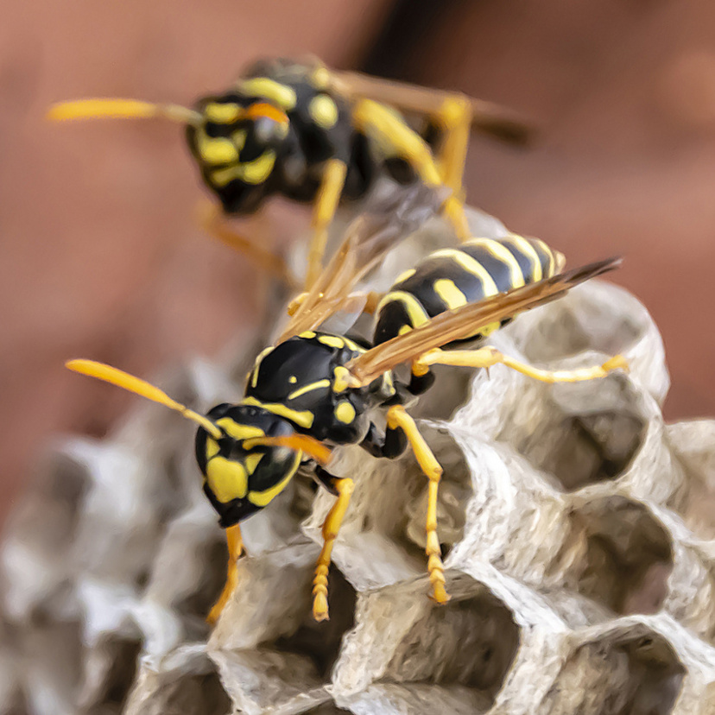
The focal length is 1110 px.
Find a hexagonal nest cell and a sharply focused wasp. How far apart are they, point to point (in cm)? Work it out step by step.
Hexagonal nest cell: pixel (623, 555), depth: about 4.0 cm
Sharply focused wasp: pixel (362, 378), depth: about 3.9 cm
Difference in the image plane: about 1.1 cm
Depth difference = 4.0 - 3.9 = 0.1 cm
Straight-line distance = sqrt(difference in the image plane^2 + depth difference^2) = sqrt(1.1^2 + 0.1^2) = 1.1 cm
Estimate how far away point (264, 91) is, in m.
0.049
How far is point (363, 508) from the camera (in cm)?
3.9
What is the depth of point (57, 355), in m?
0.050
